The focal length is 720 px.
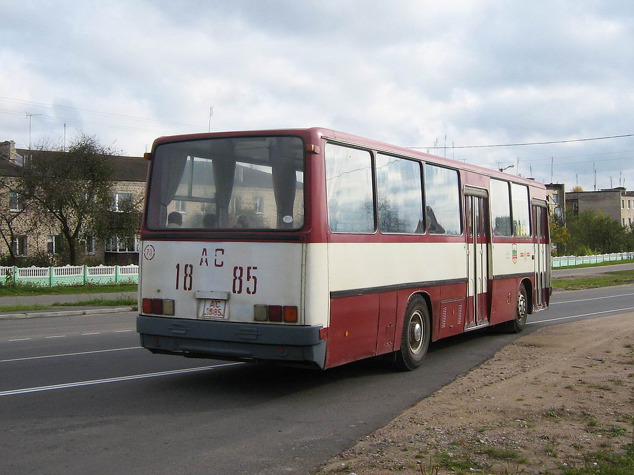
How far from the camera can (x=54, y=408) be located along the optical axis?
24.9 feet

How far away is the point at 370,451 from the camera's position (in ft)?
19.8

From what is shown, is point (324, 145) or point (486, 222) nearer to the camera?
point (324, 145)

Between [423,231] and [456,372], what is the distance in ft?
6.80

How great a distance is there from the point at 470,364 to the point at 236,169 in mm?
4863

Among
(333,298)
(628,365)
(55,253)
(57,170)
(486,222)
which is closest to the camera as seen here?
(333,298)

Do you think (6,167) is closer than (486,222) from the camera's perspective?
No

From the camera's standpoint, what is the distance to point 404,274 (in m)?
9.80

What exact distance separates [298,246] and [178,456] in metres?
2.80

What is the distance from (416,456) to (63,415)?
3.68 metres

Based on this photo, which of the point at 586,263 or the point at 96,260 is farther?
the point at 586,263

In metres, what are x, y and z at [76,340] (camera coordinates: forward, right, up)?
(13.97, -4.70, -2.01)

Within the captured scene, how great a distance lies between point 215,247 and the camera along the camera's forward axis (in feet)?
27.5

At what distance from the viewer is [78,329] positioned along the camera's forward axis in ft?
54.6

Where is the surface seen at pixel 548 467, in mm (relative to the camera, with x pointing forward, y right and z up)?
(5512, 1781, -1772)

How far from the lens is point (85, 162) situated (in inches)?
1398

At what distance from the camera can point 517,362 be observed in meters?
10.9

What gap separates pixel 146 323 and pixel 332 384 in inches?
98.2

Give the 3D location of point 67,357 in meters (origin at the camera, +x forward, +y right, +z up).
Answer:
(11.42, -3.98, -1.91)

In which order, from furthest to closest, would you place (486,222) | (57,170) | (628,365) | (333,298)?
(57,170), (486,222), (628,365), (333,298)

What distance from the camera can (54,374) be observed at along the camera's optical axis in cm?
970

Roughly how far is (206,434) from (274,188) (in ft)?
9.64

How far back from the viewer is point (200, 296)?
27.5ft
